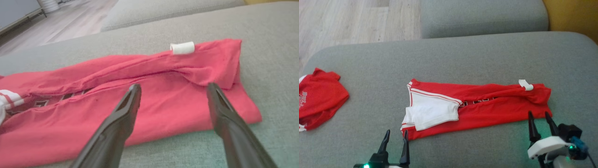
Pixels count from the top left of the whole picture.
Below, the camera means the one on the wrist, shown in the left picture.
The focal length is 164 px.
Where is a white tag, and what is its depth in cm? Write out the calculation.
Location: (183, 48)
Edge pixels: (170, 49), (194, 47)
Size in the image = √((194 - 170)² + (49 - 47)²) = 24 px
Physical size ≈ 2.7 cm
Distance = focal length · physical size / size in the image = 164 · 2.7 / 24 = 18.4 cm
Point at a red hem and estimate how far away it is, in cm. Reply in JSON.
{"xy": [191, 108], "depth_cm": 16.3}
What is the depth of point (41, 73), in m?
0.227
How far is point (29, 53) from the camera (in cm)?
38.4
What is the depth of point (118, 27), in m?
0.579
